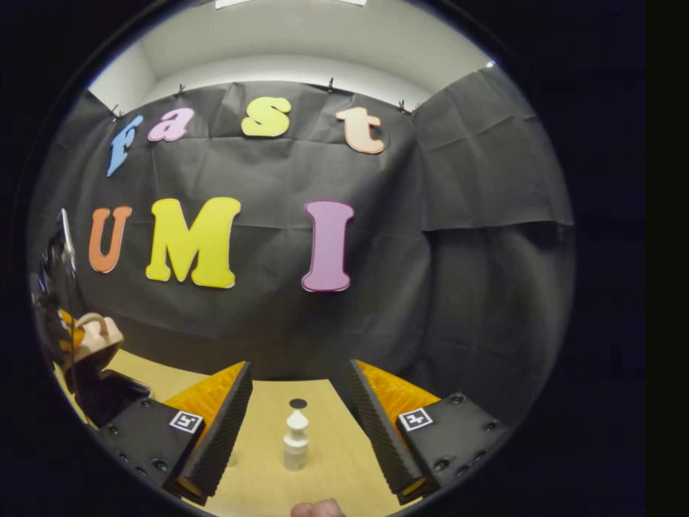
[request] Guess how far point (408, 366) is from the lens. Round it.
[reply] Around 86 cm.
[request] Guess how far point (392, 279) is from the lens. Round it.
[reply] Around 86 cm.
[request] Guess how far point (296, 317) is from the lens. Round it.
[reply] Around 72 cm.
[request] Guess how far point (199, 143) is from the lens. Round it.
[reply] Around 66 cm.
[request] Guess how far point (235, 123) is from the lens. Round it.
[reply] Around 70 cm.
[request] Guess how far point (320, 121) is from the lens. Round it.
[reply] Around 80 cm.
